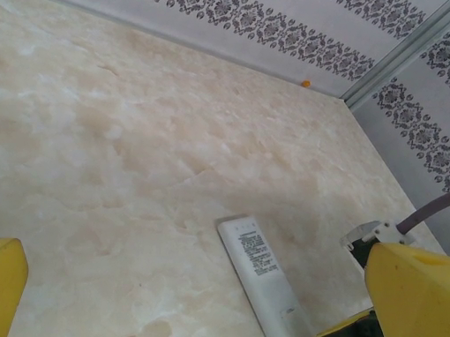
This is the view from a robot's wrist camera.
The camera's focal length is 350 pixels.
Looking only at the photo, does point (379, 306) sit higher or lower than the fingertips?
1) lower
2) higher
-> 1
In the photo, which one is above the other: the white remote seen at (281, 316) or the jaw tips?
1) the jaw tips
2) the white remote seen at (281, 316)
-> 1
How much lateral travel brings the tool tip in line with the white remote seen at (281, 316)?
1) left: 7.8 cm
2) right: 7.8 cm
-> 2
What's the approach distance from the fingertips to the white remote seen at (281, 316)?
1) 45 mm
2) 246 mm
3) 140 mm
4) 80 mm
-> 3
